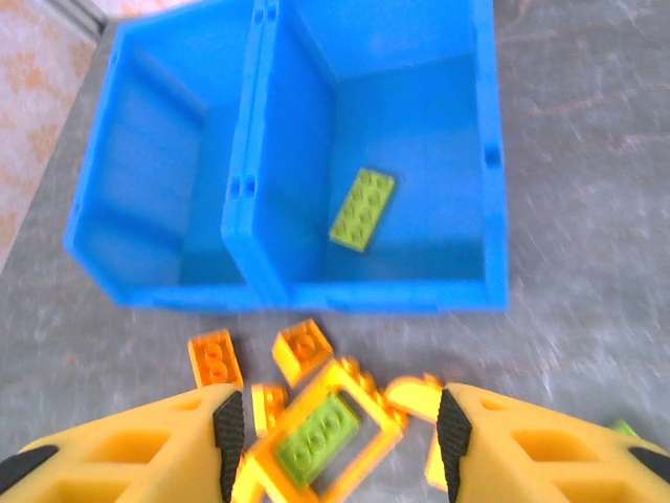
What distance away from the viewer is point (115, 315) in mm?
413

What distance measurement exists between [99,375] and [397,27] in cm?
42.1

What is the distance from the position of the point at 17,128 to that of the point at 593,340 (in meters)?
0.712

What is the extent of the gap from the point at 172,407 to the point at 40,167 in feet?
2.201

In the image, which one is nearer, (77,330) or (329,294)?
(329,294)

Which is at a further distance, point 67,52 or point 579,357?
point 67,52

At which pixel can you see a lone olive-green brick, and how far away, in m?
[363, 210], 0.330 m

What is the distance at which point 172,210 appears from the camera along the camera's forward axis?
15.25 inches

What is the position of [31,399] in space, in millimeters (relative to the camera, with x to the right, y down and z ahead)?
(-320, 158, 421)

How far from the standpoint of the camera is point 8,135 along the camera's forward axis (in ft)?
1.811

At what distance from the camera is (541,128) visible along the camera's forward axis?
313 millimetres

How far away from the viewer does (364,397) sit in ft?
0.907

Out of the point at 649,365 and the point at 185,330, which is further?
the point at 185,330

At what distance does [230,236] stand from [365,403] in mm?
145

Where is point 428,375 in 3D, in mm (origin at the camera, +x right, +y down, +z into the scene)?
(59, 85, 271)

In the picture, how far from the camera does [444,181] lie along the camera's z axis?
1.066 feet

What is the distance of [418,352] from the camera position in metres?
0.299

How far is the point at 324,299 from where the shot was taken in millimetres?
276
